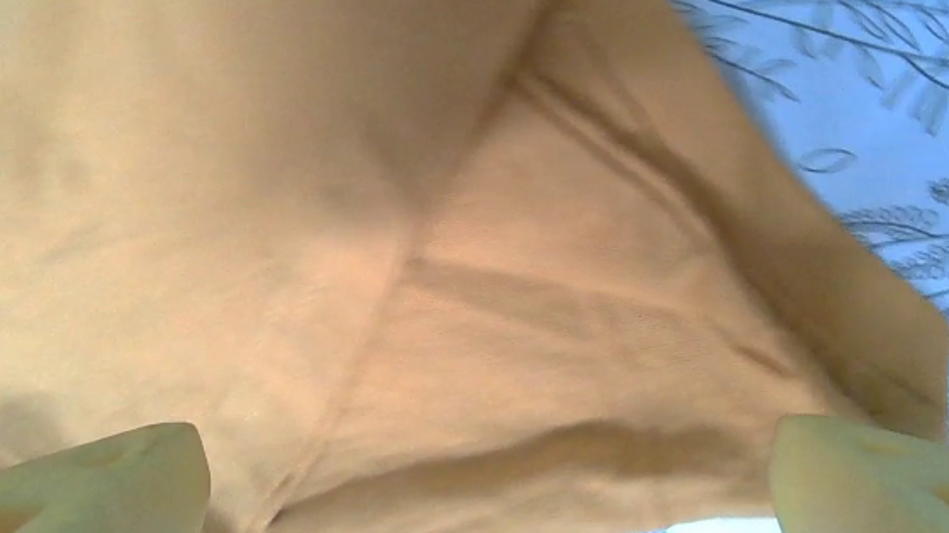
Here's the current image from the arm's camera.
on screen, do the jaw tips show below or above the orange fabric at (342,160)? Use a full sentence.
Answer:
In the photo, the jaw tips are below the orange fabric at (342,160).
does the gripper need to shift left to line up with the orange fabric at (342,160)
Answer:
Yes
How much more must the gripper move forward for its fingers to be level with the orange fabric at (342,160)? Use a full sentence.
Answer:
Along the gripper's pointing direction, the orange fabric at (342,160) lies ahead of the fingertips by 6.7 cm.
